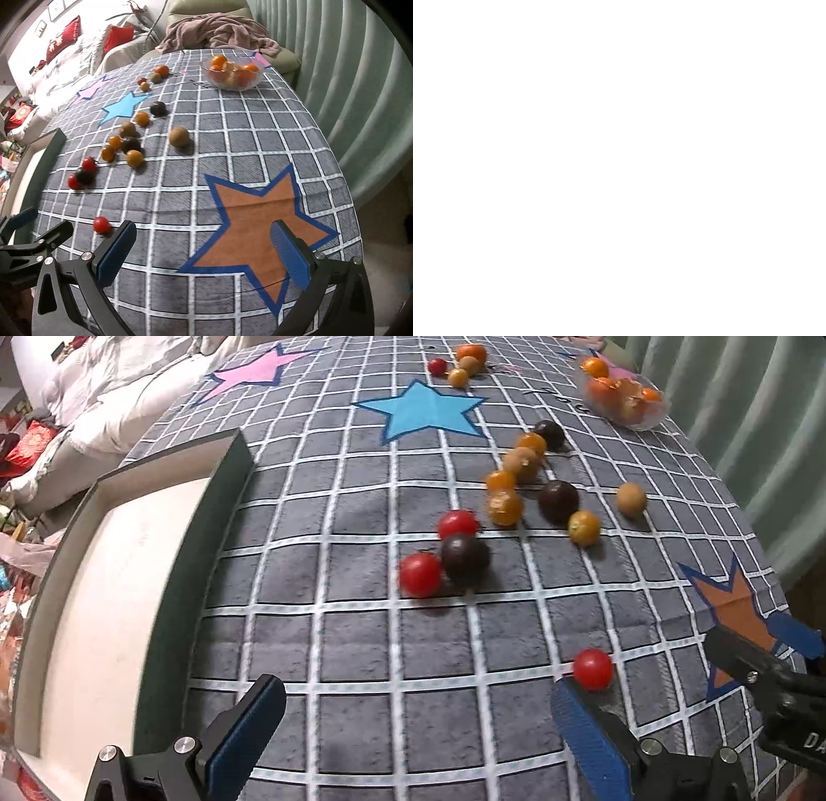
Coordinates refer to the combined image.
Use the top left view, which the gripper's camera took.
Q: Say the depth of the spot at pixel (292, 226). Answer in mm.
A: 130 mm
Q: Say the depth of the spot at pixel (325, 167). Answer in mm.
A: 157 mm
Q: What's the z-distance of the spot at pixel (157, 111) from the camera in mm?
A: 230 mm
Q: The spot at pixel (170, 285) or the spot at pixel (217, 183), which one's closer?
A: the spot at pixel (170, 285)
Q: Please determine whether the spot at pixel (145, 127) is closer to the camera than the spot at pixel (136, 51). Answer yes or no.
A: yes
Q: Judging from the image, how far is the spot at pixel (136, 51) from the spot at pixel (170, 285) in mm?
A: 1212 mm
